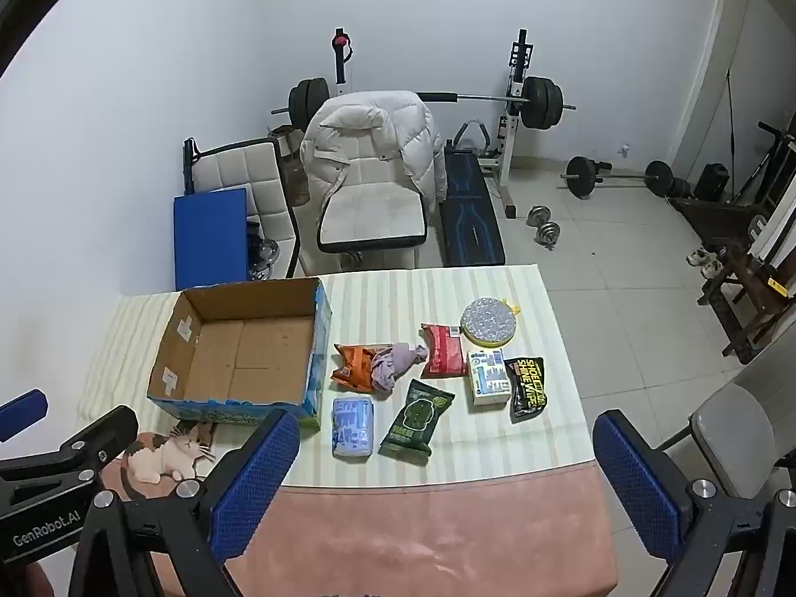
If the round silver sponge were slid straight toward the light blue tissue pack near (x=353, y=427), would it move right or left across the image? Left.
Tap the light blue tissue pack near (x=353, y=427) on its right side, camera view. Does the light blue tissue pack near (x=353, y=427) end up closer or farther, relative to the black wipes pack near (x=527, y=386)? Farther.
